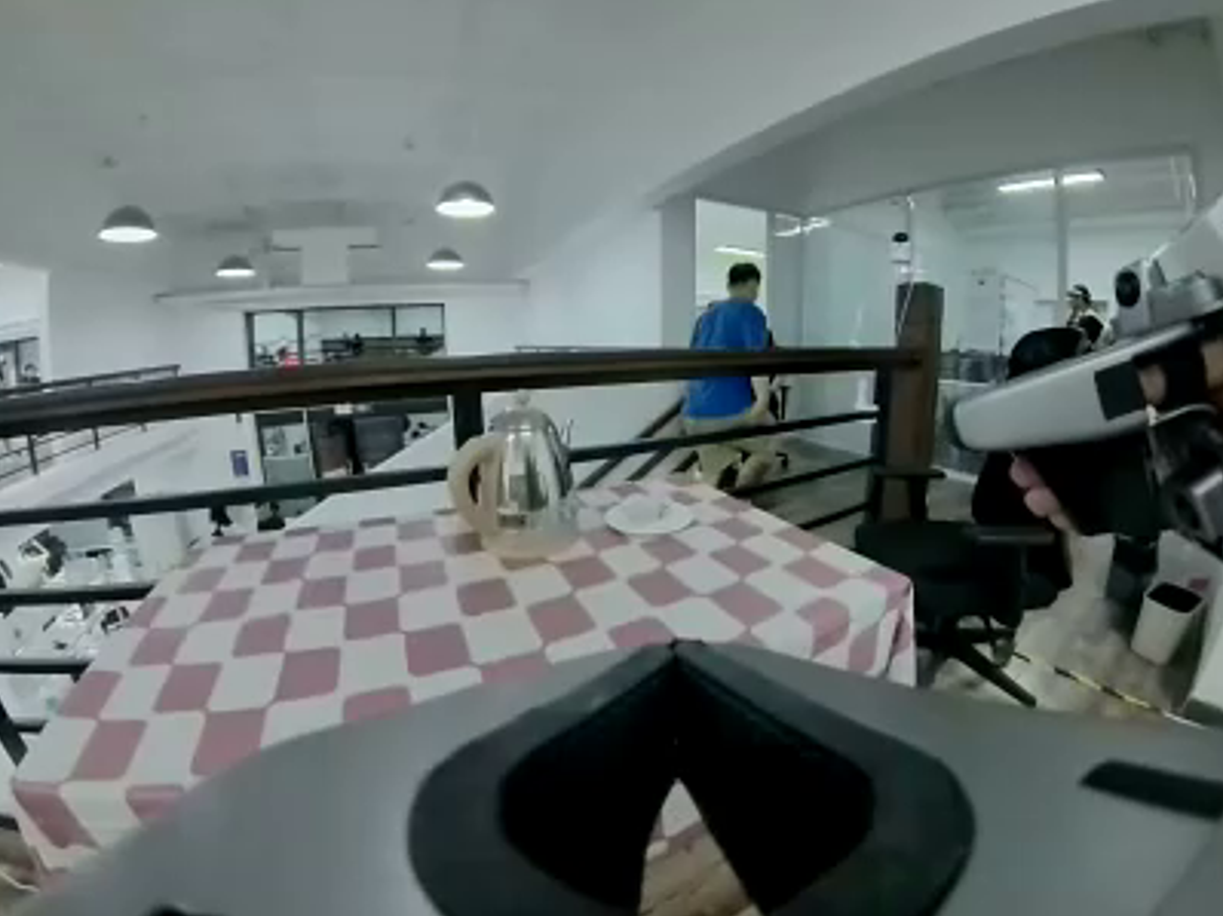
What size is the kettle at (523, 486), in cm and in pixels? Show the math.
Actual span ≈ 18.7 cm
Edges: (472, 532), (566, 449)
Apparent span = √((566 − 472)² + (532 − 449)²) = 125 px
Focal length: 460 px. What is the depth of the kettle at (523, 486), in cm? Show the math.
Distance from the camera = focal length × actual span ÷ apparent span = 460 × 18.7 ÷ 125 = 68.8 cm
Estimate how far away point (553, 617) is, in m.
0.51
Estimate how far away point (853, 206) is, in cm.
408.8
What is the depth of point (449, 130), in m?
3.90
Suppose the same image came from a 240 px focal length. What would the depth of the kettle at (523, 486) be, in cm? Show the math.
Distance from the camera = focal length × actual span ÷ apparent span = 240 × 18.7 ÷ 125 = 35.9 cm
